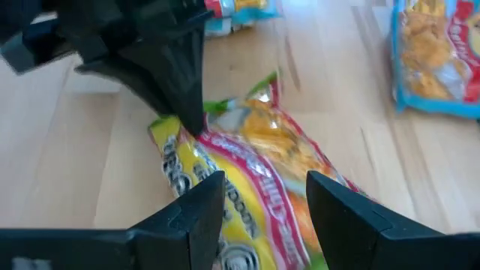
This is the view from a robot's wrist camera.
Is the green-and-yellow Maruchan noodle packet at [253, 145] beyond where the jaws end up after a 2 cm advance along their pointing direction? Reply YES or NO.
YES

